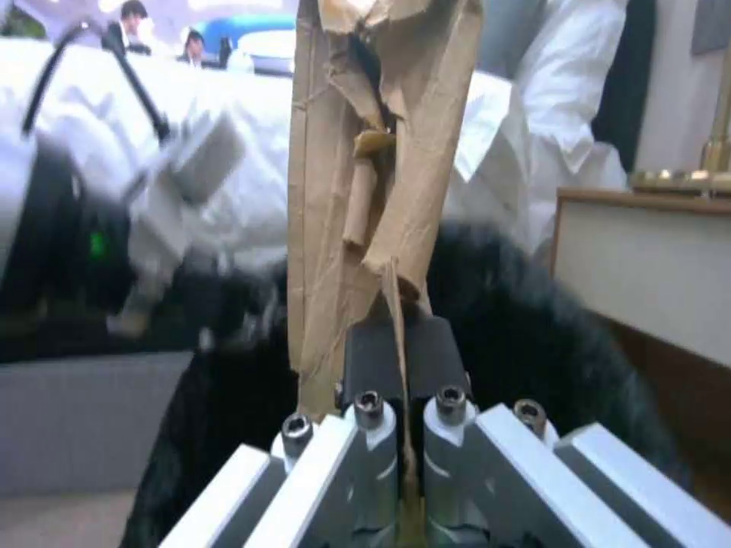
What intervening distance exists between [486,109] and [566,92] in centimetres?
41.6

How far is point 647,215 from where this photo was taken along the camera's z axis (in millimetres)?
578

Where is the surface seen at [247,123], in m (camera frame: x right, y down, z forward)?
(-0.191, -0.177, 0.603)

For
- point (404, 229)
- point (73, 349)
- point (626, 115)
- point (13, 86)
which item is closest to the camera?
point (404, 229)

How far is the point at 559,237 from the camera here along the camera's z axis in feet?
2.447

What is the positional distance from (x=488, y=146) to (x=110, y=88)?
0.575 m

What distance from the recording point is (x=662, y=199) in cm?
55.4

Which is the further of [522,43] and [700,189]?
[522,43]

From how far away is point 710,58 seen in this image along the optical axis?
0.787 metres

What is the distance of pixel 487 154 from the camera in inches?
23.72

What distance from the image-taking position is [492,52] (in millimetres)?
920

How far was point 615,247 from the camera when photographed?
0.630 m

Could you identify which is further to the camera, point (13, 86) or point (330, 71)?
point (13, 86)

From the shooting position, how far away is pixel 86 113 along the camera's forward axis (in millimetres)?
532

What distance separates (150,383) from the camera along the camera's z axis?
0.630 metres

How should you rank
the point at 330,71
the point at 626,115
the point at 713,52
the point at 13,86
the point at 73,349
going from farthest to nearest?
the point at 626,115 → the point at 713,52 → the point at 73,349 → the point at 13,86 → the point at 330,71

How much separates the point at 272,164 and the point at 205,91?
0.133 metres

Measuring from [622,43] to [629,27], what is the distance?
0.030 metres

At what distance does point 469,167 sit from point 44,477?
803 millimetres

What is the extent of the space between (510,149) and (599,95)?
0.453 m

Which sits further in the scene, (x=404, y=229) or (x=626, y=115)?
(x=626, y=115)

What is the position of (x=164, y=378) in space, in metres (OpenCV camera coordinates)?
(-0.342, 0.140, 0.634)

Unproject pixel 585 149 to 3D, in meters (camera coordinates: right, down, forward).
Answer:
(0.506, -0.207, 0.855)
